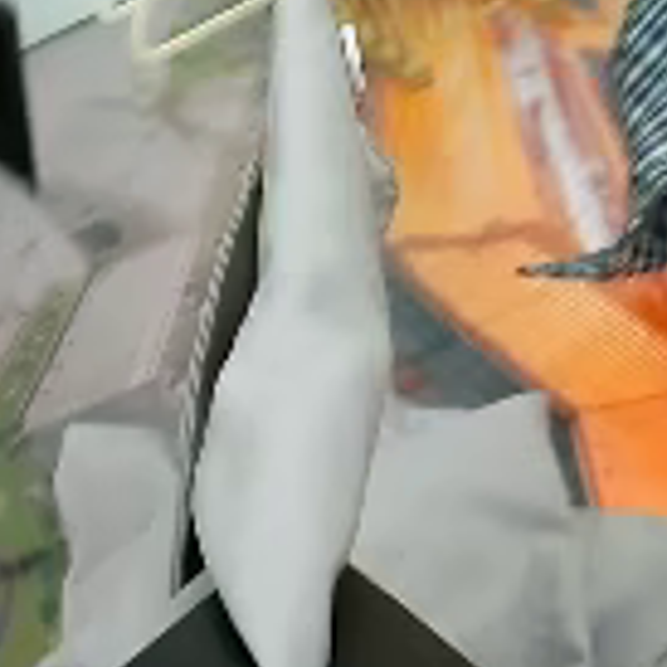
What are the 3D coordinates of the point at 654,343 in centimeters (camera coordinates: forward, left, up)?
(53.4, -15.1, -0.5)

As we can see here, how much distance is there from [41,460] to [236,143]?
12.02 inches

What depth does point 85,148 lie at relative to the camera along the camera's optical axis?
0.900 m

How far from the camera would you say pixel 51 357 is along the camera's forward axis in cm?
69.3

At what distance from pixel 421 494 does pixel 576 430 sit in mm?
85

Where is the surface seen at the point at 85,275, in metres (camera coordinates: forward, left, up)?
(0.755, 0.167, 0.039)

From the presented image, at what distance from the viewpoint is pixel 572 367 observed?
0.543 meters

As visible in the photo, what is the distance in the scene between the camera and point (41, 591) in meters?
0.537

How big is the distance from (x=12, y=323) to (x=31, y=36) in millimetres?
461

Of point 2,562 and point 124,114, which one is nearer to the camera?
point 2,562

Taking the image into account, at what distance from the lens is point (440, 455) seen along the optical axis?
1.596 feet

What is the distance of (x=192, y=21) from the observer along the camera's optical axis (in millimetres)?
982

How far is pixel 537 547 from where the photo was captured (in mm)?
444

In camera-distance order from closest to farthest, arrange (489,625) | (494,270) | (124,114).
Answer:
(489,625)
(494,270)
(124,114)

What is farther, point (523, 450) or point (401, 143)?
point (401, 143)

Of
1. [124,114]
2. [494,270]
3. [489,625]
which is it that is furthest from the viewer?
[124,114]

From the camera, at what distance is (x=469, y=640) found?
42.0cm

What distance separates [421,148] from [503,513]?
1.100 ft

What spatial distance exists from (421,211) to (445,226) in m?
0.024

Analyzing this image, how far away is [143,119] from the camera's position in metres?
0.903

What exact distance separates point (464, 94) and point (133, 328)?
10.71 inches

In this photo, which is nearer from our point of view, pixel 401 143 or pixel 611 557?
pixel 611 557

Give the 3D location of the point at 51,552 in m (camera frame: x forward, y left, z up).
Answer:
(0.555, 0.143, -0.111)
